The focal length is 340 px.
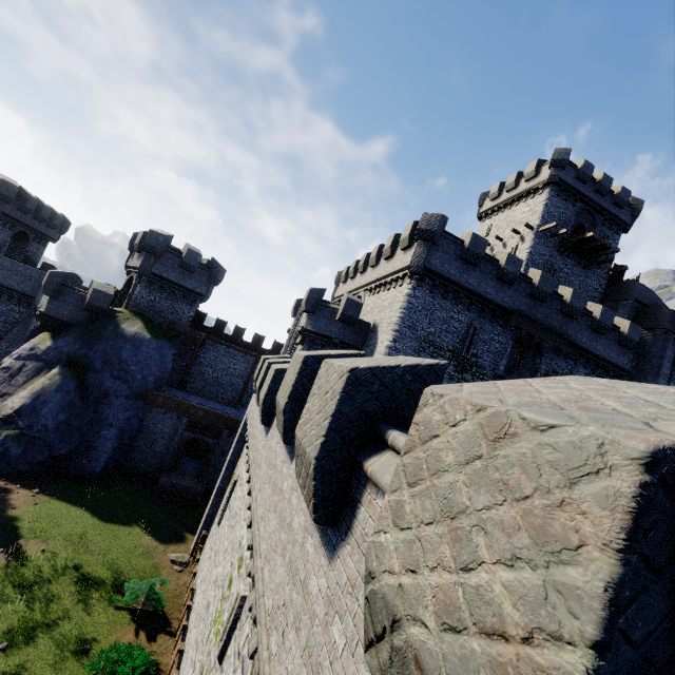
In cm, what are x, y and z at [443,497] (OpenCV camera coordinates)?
(55, 82, 174)

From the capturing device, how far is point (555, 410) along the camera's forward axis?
1492 mm

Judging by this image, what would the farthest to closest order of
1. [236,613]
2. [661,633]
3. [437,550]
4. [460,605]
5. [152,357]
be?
1. [152,357]
2. [236,613]
3. [437,550]
4. [460,605]
5. [661,633]

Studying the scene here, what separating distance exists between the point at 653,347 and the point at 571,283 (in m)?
8.36

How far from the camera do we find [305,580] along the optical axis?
13.2 feet

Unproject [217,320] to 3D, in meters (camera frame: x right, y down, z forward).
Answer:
(-11.84, -1.72, 33.38)

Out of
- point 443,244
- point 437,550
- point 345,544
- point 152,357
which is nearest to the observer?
point 437,550

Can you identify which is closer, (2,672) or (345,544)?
(345,544)

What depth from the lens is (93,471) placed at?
71.3 feet

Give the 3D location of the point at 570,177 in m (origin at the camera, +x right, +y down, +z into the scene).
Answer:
(21.82, -14.99, 31.67)

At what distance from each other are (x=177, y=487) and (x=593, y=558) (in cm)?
2705

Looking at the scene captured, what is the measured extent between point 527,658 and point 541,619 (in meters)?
0.13

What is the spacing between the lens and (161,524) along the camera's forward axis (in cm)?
1970

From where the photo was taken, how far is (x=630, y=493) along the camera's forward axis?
1.03 meters

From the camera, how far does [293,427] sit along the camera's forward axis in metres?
6.73

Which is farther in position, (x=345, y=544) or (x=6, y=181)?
(x=6, y=181)

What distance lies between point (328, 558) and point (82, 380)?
84.1ft

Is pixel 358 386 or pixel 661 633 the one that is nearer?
pixel 661 633

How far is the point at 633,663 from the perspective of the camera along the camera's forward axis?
0.98m

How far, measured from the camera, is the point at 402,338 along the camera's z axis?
21.4m

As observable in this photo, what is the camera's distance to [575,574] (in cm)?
108

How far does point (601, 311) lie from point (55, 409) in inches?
1477

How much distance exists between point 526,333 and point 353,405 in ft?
78.9
